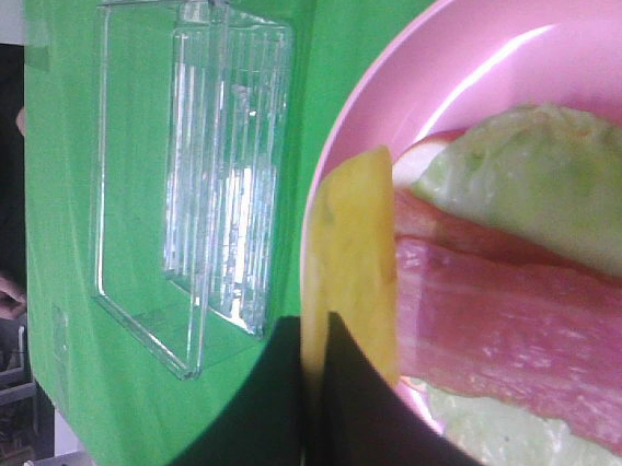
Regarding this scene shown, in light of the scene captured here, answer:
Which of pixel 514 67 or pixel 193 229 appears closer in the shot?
pixel 514 67

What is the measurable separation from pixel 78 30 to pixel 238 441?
18.93 inches

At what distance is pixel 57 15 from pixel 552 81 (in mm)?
476

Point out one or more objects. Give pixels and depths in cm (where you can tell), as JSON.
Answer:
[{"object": "bacon", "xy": [517, 324], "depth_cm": 16.4}, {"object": "cheese slice", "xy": [352, 256]}]

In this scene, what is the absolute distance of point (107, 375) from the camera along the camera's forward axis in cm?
48.7

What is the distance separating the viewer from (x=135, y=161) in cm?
40.1

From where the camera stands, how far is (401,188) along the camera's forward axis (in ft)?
0.638

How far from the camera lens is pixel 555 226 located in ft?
0.511

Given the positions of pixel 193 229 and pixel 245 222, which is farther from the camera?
pixel 193 229

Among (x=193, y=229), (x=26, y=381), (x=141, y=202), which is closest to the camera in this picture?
(x=193, y=229)

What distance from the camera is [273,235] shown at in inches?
11.58

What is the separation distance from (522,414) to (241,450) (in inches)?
4.90

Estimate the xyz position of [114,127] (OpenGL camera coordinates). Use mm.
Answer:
(-134, 72, -370)

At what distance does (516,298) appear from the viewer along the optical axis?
163mm

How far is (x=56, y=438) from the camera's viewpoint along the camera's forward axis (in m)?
1.363

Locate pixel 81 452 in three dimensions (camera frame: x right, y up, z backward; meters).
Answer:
(-0.505, -0.482, -1.223)

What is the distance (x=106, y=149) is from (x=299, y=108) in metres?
0.152

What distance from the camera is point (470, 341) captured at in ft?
0.580
